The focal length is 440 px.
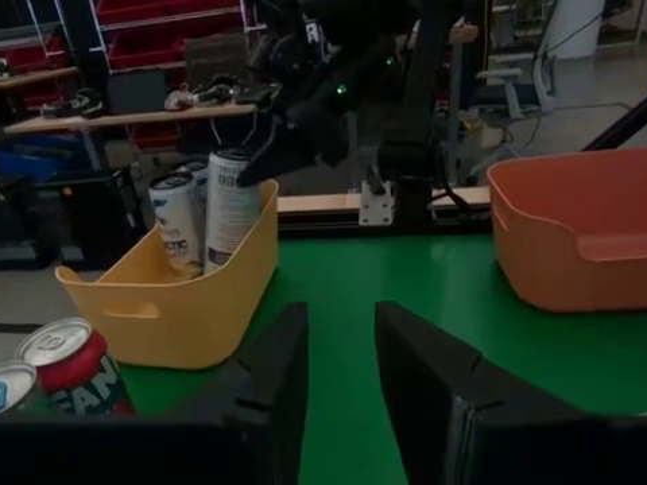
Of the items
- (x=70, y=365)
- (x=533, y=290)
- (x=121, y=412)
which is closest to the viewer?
(x=70, y=365)

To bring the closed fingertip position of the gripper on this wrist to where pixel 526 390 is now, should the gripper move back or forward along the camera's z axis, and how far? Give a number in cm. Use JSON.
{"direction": "back", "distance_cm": 4.5}

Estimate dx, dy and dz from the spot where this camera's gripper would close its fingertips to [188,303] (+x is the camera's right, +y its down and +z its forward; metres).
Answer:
(-0.127, 0.036, 0.280)

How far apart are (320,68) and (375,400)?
0.322 m

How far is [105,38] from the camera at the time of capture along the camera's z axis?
3308 millimetres

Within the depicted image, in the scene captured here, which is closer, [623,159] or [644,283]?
[644,283]

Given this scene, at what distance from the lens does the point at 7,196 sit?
2315mm

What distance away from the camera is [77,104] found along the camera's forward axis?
2.657m

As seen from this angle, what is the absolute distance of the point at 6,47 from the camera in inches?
158.45

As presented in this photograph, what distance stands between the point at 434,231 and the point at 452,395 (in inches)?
24.68

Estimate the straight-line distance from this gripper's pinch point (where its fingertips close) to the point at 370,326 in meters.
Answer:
0.394

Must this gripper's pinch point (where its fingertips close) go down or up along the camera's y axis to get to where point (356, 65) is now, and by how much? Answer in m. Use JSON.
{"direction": "up", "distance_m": 0.193}

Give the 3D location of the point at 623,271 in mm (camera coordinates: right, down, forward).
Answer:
(289, 28, 436)

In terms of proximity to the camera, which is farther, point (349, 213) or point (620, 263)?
point (349, 213)

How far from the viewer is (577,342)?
0.445 meters

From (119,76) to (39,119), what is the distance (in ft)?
2.106

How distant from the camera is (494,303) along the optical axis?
0.510 meters

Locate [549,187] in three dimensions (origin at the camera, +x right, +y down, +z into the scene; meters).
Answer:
(0.289, -0.070, 0.576)

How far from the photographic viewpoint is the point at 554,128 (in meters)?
3.513

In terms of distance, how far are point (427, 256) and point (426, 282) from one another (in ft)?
0.208

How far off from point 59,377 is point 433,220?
540 millimetres

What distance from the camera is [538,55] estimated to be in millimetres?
3012

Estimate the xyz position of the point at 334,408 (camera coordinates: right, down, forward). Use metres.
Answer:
(0.010, 0.151, 0.395)

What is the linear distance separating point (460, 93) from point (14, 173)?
3037 mm

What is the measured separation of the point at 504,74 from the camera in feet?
9.788

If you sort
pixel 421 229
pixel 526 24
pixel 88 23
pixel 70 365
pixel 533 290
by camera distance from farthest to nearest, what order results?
pixel 526 24
pixel 88 23
pixel 421 229
pixel 533 290
pixel 70 365

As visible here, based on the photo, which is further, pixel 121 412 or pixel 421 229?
pixel 421 229
